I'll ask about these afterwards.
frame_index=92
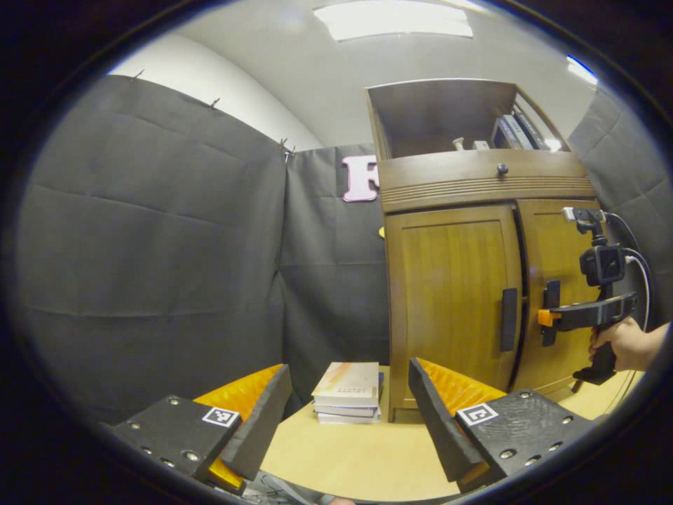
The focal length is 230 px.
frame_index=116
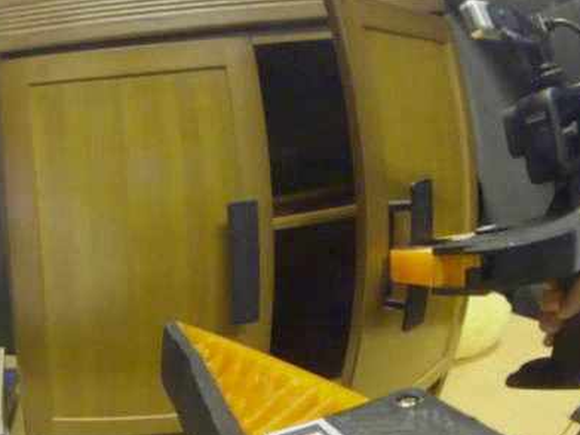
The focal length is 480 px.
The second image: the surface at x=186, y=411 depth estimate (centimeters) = 14.2
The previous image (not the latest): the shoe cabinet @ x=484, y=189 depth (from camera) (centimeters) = 42.6
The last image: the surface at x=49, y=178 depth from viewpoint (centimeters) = 45.7
